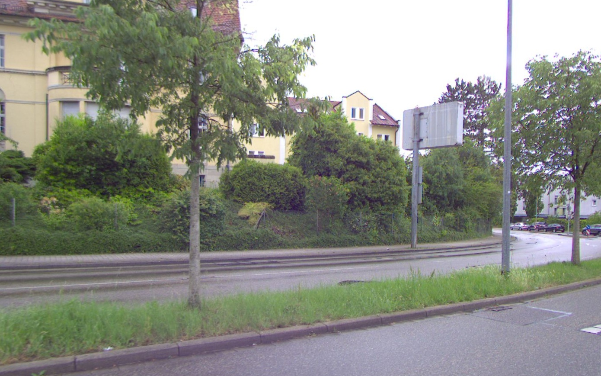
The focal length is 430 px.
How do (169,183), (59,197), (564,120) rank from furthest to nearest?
(169,183), (59,197), (564,120)

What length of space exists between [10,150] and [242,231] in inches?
421

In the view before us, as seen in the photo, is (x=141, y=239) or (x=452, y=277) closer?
(x=452, y=277)

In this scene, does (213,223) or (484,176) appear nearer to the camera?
(213,223)

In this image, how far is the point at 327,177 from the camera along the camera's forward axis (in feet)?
65.3

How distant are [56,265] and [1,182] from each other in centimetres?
857

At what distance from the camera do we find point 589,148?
12.4 m

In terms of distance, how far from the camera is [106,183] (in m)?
17.0

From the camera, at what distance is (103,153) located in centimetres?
1648

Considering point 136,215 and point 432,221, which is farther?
point 432,221

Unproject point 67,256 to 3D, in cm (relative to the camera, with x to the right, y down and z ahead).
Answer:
(-694, 196, 1244)

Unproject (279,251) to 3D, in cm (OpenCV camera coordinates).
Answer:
(-80, 233, 1611)

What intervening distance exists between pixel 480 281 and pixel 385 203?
15.2 meters

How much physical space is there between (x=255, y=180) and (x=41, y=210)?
29.6 feet

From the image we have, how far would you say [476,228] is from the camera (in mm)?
35538

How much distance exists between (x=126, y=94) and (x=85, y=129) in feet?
41.8

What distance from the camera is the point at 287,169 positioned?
21.3 meters

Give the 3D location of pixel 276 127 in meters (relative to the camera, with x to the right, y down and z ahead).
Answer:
(-0.36, -0.85, 6.37)

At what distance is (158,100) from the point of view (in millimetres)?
5515

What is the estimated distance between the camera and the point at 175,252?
1455 cm

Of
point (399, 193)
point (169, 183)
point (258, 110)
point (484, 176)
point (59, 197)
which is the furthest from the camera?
point (484, 176)

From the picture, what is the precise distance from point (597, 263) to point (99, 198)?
16156 mm

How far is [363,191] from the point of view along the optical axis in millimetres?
22902
